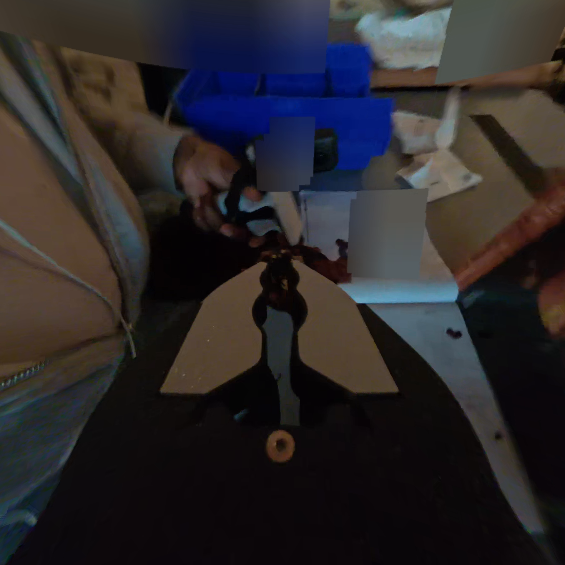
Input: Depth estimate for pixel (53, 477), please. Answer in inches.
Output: Pixel (53, 477) sits about 8.3 inches away.
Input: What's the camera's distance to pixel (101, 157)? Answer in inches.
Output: 7.5 inches or so.
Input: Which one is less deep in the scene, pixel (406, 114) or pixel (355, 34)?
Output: Pixel (406, 114) is nearer.
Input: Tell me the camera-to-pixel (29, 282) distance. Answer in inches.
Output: Somewhere near 5.4 inches.
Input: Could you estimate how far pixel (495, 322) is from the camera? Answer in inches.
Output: 9.0 inches, roughly.
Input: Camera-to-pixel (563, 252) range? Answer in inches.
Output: 6.8 inches.
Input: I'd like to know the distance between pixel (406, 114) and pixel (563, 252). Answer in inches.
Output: The distance is about 15.6 inches.
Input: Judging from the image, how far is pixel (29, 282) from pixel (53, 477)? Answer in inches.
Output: Roughly 7.8 inches in a straight line.
